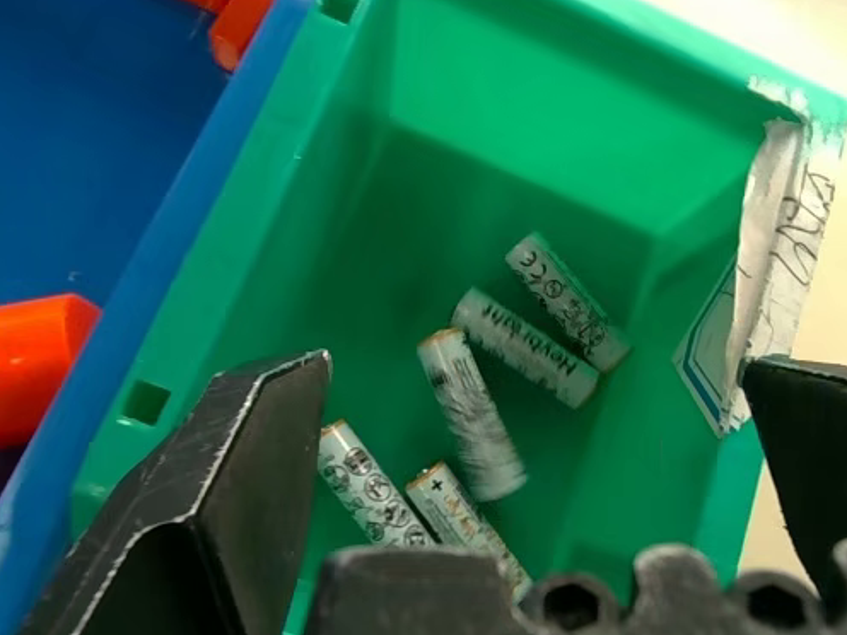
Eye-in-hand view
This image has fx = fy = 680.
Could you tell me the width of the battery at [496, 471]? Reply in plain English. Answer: The battery at [496, 471]: about 14 mm.
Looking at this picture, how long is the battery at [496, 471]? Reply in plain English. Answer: around 50 mm
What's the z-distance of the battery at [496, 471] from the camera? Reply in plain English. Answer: Roughly 187 mm from the viewpoint.
